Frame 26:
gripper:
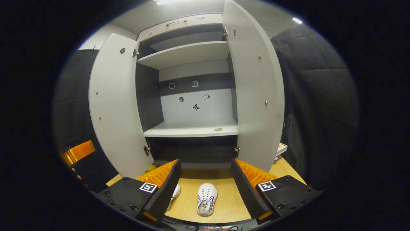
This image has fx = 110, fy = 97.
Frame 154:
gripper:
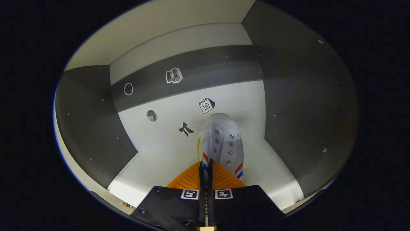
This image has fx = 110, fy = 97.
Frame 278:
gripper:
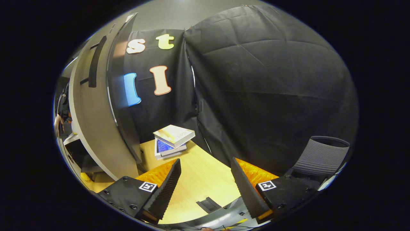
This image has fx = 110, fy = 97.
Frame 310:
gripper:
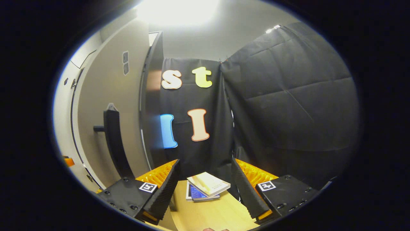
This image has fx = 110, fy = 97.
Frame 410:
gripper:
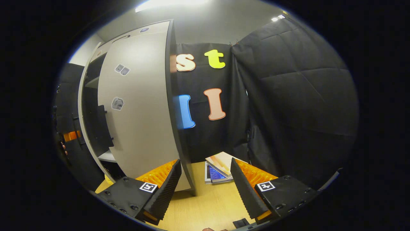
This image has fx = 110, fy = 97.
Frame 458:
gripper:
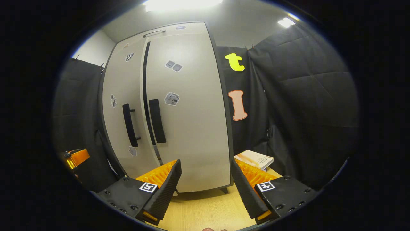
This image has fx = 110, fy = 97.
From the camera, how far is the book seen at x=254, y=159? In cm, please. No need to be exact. Close to 61 centimetres.
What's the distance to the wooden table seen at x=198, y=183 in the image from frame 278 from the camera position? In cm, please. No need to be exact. It's roughly 37 centimetres from the lens.
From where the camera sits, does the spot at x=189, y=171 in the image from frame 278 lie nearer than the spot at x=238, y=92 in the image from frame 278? yes
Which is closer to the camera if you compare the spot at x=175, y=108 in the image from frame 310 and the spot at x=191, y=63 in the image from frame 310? The spot at x=175, y=108 in the image from frame 310 is nearer the lens.
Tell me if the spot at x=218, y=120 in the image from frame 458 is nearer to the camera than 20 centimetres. no
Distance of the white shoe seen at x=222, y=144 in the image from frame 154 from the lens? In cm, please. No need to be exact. That's 15 centimetres.
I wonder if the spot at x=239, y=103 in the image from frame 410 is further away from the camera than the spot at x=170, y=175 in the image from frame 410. yes
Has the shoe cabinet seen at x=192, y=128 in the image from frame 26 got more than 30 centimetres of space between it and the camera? yes
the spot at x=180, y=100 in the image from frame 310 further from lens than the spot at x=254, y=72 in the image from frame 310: yes
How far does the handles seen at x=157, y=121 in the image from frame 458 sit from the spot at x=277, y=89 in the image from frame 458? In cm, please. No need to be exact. My estimate is 95 centimetres.
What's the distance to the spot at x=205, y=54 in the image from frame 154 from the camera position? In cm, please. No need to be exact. Depth: 21 centimetres.
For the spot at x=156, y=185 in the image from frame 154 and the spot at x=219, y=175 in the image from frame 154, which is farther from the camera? I'd go with the spot at x=156, y=185 in the image from frame 154.
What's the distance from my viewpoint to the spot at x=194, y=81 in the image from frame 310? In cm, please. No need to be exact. Around 93 centimetres.
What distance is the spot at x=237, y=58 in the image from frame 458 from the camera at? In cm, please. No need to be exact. 93 centimetres.
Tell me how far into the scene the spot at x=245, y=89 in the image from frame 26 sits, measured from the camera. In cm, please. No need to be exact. Roughly 25 centimetres from the viewpoint.
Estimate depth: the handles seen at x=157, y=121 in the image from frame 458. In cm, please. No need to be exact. Close to 25 centimetres.
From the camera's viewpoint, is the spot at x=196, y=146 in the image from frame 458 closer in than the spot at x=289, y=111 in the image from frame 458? yes
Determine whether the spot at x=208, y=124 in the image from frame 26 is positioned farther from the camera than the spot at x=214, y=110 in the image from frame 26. no
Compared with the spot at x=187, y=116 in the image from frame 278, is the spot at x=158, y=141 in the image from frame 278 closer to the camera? yes
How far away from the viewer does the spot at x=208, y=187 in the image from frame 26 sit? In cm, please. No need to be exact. 36 centimetres or so.
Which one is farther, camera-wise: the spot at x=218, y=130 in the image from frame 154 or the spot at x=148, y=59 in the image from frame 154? The spot at x=148, y=59 in the image from frame 154 is farther.
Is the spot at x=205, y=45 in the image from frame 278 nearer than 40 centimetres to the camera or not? no
